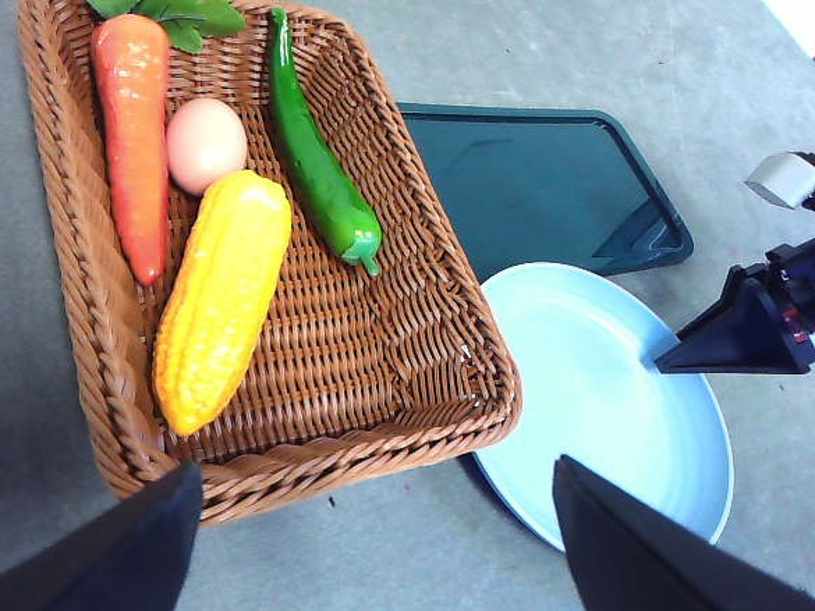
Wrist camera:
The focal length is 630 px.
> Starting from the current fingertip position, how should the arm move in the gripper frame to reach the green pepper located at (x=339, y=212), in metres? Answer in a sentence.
Move the gripper 0.024 metres to the left, 0.005 metres up and 0.250 metres forward.
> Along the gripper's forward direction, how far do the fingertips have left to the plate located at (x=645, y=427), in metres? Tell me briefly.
0.267 metres along the approach axis.
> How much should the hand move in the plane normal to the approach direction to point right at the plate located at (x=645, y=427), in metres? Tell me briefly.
It's 0.176 metres to the right and 0.142 metres down.
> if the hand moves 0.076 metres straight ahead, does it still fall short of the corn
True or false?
true
